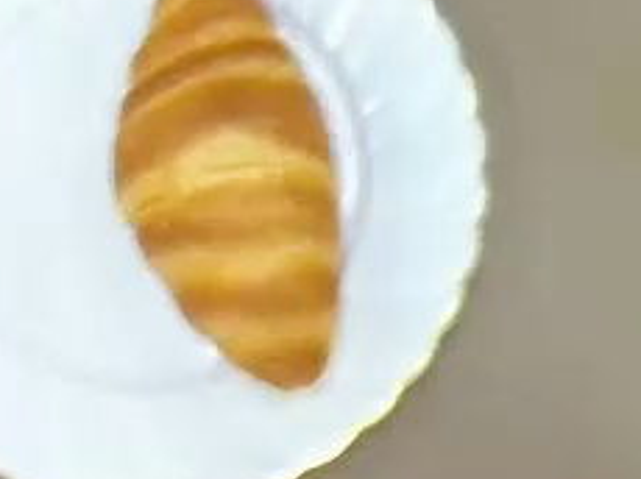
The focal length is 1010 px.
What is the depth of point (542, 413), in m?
0.33
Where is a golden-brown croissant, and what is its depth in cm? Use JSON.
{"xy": [227, 168], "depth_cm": 28.5}
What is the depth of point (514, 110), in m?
0.35
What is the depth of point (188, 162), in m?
0.29
